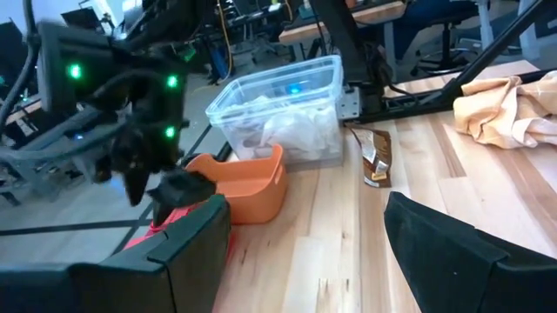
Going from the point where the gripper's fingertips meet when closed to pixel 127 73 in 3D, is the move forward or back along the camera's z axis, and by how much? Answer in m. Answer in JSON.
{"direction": "forward", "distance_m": 0.162}

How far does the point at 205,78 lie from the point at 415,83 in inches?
178.32

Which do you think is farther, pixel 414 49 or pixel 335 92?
pixel 414 49

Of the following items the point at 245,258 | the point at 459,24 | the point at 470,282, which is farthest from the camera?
the point at 459,24

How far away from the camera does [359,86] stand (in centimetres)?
63.4

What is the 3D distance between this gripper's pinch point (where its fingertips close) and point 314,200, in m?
0.40

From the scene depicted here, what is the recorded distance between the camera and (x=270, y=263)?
421 millimetres

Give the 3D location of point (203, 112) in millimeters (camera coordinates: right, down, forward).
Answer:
(-1028, -615, 3717)

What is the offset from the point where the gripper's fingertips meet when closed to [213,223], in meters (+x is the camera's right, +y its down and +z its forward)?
(-0.030, 0.000, -0.027)

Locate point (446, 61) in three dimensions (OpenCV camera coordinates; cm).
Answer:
(137.0, -81.0, 230.8)

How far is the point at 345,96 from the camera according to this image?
74.0cm

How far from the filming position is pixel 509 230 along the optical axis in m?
0.35

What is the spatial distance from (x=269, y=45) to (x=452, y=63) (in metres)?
2.36

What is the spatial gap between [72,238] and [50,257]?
178 millimetres

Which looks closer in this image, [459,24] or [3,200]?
[459,24]

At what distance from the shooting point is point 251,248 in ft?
1.50

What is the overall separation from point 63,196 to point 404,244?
141.70 inches

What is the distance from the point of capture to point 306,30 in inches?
72.75

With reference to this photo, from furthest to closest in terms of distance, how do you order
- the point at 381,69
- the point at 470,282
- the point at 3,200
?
1. the point at 3,200
2. the point at 381,69
3. the point at 470,282

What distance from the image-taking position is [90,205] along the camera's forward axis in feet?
8.28

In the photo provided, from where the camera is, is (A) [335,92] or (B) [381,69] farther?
(B) [381,69]

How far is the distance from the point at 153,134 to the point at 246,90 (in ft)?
1.27

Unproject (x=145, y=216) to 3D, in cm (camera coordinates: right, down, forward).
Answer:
(-102.0, 43.6, 211.2)

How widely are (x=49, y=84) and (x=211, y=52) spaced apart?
4399 millimetres

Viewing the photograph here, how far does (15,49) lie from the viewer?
3.33 meters

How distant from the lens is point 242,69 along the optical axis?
4.19 meters

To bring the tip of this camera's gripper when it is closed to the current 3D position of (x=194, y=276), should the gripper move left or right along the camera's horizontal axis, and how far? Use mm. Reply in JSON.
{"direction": "left", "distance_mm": 32}
